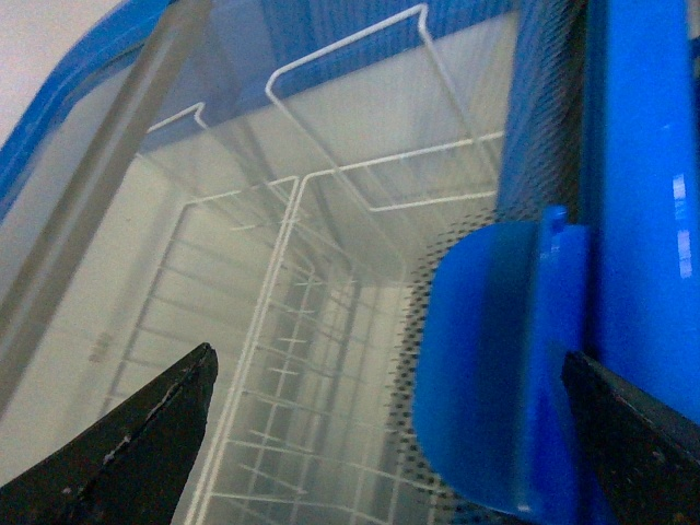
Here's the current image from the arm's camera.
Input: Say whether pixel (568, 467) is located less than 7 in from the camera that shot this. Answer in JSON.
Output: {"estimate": true}
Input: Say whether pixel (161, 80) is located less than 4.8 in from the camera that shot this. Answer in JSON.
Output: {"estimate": false}
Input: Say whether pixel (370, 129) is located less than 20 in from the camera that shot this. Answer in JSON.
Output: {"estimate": true}
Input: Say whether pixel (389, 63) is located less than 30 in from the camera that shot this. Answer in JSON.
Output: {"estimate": true}
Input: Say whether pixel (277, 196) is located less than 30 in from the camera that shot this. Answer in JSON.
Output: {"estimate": true}
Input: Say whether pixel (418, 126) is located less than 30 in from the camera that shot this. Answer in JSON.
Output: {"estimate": true}
